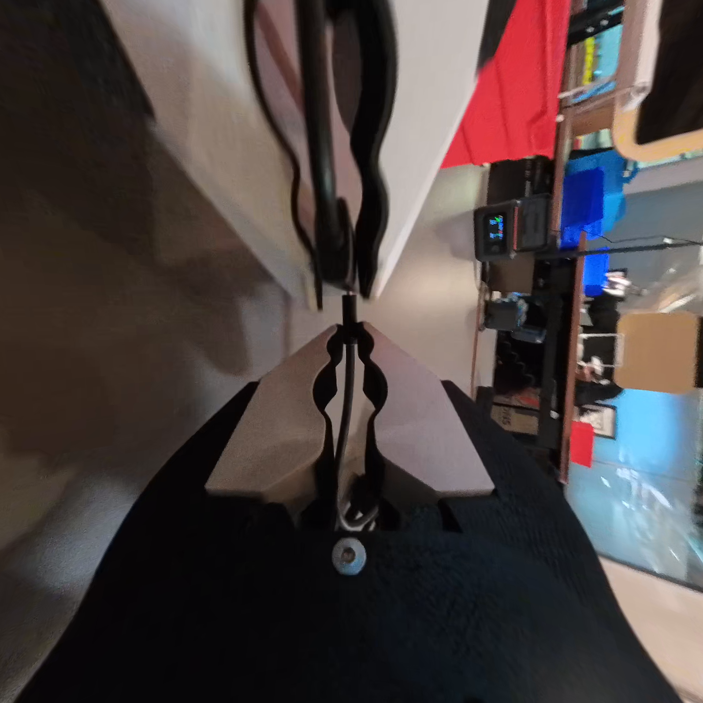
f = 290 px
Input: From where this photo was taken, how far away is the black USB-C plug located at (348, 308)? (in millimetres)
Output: The black USB-C plug located at (348, 308) sits about 140 millimetres away.
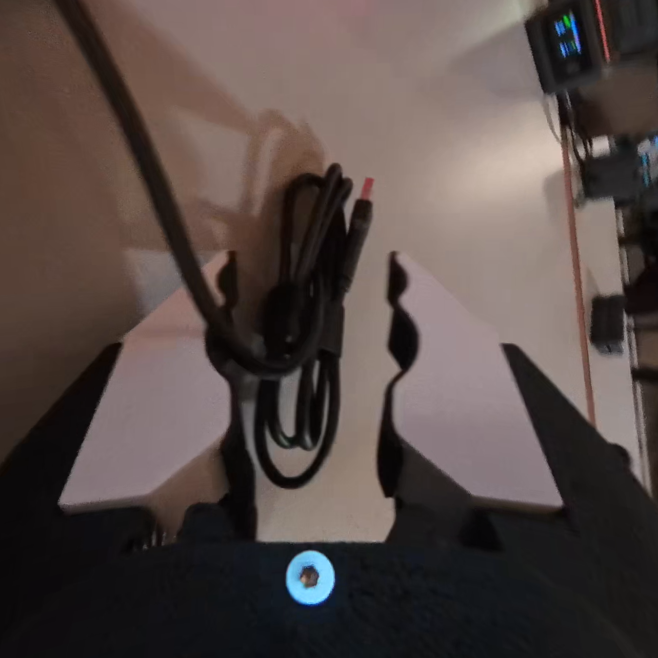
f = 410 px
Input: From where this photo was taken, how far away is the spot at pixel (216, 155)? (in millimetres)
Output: The spot at pixel (216, 155) sits about 152 millimetres away.
